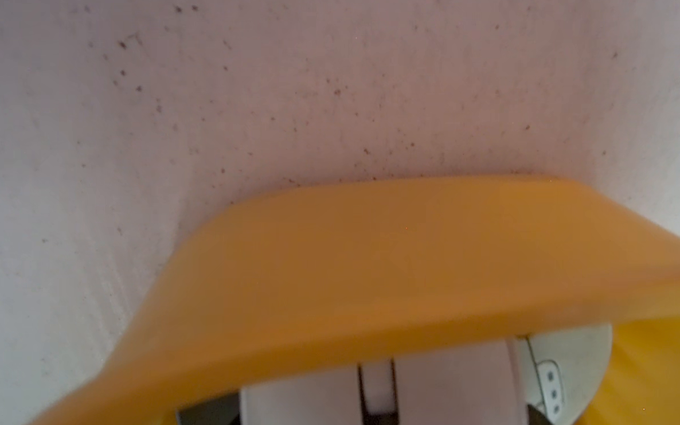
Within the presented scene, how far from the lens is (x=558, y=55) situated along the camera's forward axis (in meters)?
0.097

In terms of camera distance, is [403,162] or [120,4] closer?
[120,4]

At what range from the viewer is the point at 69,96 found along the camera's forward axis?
9.2 cm

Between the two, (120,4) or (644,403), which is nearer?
(120,4)

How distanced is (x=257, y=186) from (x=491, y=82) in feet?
0.223

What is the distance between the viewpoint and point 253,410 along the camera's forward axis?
70 mm

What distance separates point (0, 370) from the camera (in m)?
0.122

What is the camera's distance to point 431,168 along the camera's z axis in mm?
109

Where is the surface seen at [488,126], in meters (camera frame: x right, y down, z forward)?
(0.042, -0.023, 0.105)

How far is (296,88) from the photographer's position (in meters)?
0.095

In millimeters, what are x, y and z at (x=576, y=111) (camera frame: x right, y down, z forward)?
(70, -28, 105)

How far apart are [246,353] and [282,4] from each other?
0.234 feet

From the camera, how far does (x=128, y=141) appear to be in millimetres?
98

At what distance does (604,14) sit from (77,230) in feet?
0.478

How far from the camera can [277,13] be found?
8.8 cm

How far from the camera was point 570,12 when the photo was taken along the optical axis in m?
0.092

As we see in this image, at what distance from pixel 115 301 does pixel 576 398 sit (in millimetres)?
134

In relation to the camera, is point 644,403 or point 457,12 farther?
point 644,403

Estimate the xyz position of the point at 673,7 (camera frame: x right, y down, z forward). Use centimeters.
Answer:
(9.1, -5.3, 9.4)
